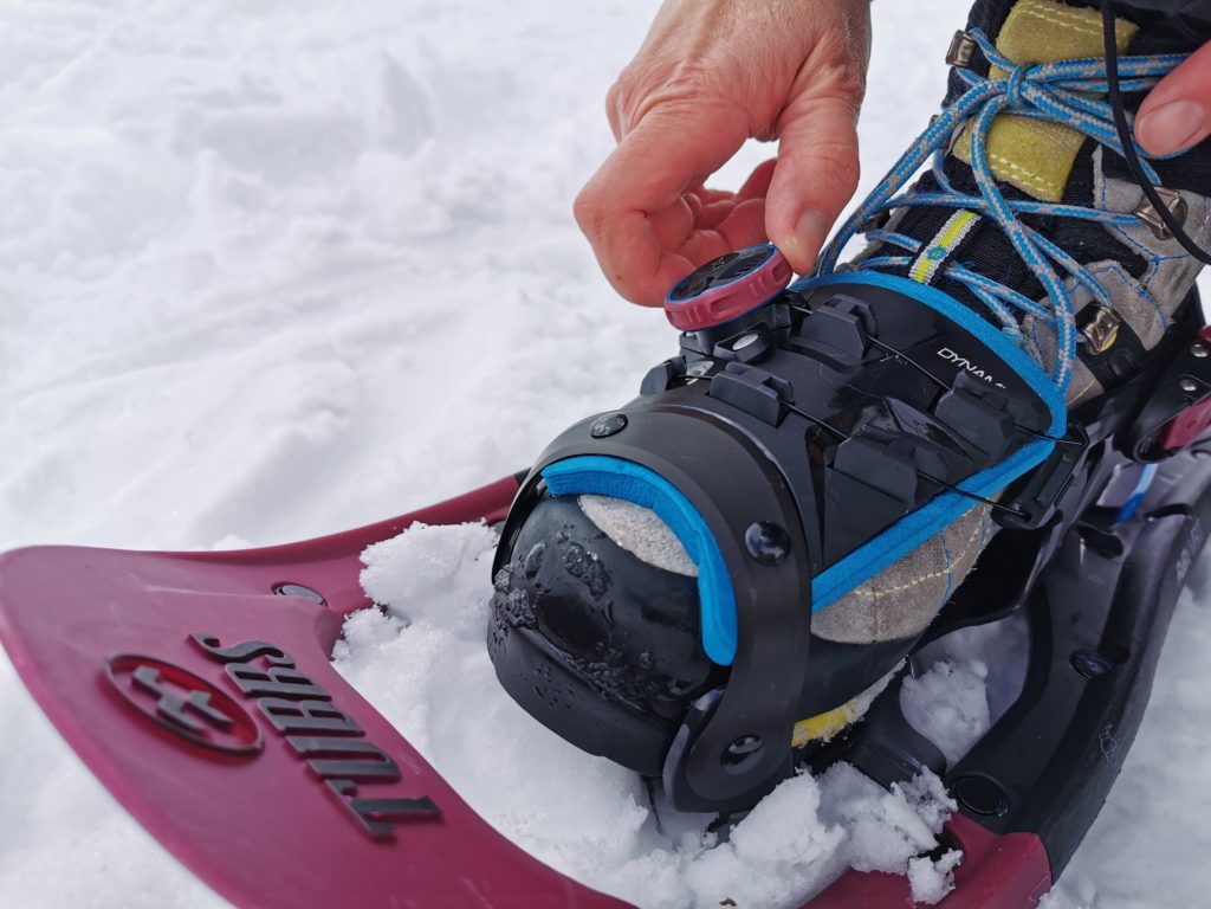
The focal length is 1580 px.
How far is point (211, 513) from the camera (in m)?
0.639
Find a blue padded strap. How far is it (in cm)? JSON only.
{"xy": [675, 520], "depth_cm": 45.2}
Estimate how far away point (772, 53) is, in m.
0.583
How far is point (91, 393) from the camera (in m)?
0.715
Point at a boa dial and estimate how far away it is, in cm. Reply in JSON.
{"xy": [726, 288], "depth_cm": 49.6}
